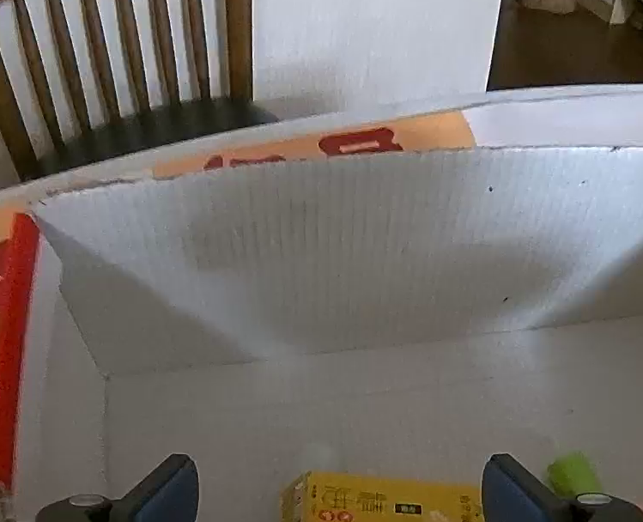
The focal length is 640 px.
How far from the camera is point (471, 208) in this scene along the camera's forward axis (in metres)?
0.229

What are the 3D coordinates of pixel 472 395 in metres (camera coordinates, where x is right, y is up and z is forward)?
(0.066, -0.058, 0.271)

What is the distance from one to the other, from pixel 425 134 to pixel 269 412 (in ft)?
0.777

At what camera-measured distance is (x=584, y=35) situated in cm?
228.2

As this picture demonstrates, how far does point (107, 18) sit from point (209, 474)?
0.885 m

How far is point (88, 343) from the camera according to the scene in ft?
0.822

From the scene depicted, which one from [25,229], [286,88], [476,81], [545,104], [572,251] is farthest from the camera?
[476,81]

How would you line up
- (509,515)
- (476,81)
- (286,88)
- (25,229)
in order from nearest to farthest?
(509,515) < (25,229) < (286,88) < (476,81)

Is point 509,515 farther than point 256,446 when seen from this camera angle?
No

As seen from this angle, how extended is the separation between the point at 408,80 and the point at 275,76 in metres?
0.288

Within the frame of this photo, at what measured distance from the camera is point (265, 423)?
0.261 m

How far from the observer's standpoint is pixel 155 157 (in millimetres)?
411

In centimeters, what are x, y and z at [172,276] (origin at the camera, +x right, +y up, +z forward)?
(-5.4, -0.5, 23.0)

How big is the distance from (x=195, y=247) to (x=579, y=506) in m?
0.158

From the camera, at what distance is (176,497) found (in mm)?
122

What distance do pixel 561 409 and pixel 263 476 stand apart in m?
0.133

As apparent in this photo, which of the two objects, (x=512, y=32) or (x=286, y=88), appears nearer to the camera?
(x=286, y=88)

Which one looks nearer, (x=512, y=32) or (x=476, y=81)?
(x=476, y=81)

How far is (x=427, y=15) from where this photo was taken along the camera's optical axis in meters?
1.174

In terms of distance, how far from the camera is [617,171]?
8.72 inches

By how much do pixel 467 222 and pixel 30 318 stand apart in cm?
15.4

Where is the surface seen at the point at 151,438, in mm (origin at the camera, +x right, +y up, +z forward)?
(-72, -73, 256)

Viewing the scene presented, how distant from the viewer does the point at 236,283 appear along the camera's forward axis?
9.41 inches
